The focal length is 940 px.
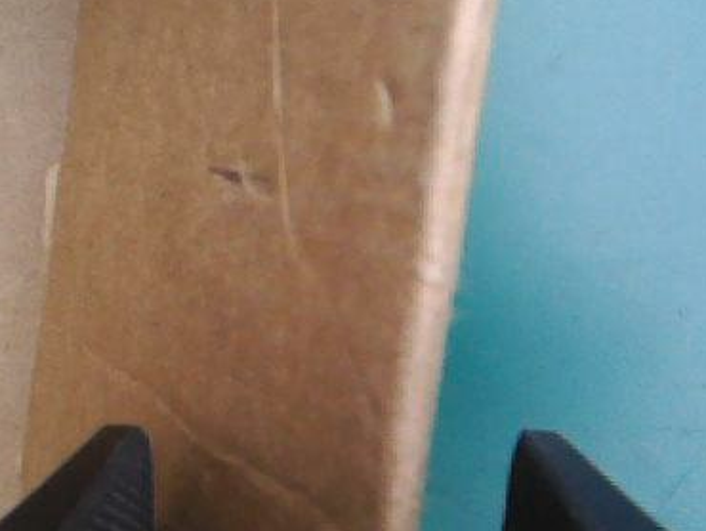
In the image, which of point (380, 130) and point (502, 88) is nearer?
point (380, 130)

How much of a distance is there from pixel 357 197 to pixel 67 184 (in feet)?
0.311

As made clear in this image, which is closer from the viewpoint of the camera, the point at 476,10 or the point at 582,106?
the point at 476,10

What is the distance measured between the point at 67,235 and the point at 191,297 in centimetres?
5.7

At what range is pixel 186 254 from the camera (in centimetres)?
12.8

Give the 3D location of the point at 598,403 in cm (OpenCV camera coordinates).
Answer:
(4.9, 2.8, 19.2)

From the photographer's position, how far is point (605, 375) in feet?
0.627

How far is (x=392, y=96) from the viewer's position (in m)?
0.092

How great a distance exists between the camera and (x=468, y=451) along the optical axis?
19.5cm

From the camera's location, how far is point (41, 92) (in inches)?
7.55

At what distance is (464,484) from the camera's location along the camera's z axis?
0.196m

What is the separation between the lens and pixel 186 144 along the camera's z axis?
0.129 metres

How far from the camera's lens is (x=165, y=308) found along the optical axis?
0.132 metres

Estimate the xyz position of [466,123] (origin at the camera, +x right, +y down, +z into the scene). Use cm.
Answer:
(1.0, -1.3, 8.7)

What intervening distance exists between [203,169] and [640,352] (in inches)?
4.15

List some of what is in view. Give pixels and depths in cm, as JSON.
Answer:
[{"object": "cover", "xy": [254, 254], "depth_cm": 11.2}]

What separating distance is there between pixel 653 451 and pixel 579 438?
15 millimetres
